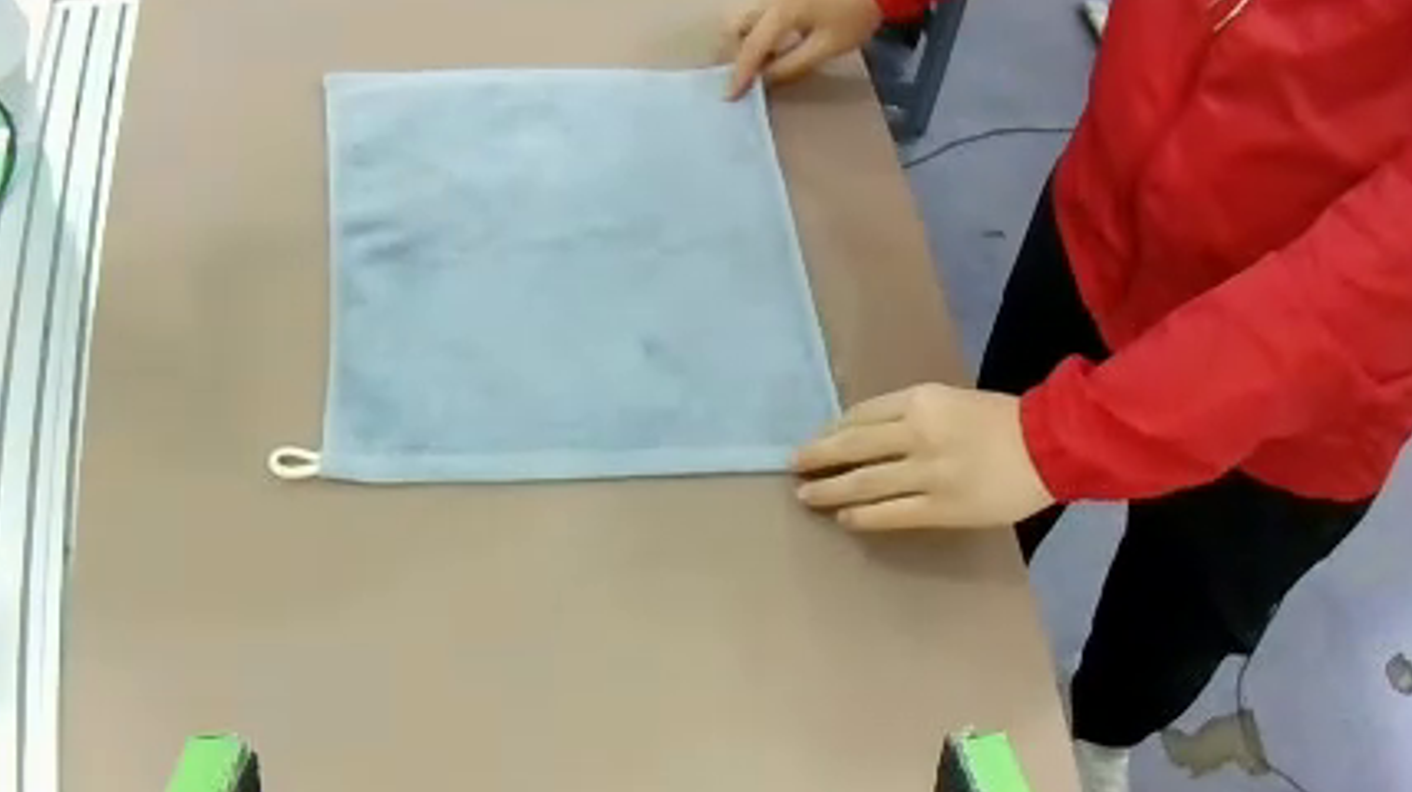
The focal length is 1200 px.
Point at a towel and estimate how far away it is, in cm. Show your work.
Location: (572, 292)
Endpoints: (334, 275), (806, 275)
Size in pixels = 806 - 334 = 472 px
Physical size ≈ 32.8 cm
Depth = focal length × physical size / size in pixels = 1200 × 32.8 / 472 = 83.4 cm
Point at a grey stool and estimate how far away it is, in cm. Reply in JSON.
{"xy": [908, 61], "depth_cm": 218.2}
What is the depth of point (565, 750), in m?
0.657
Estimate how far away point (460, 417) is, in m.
0.748
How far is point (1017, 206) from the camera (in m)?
2.125
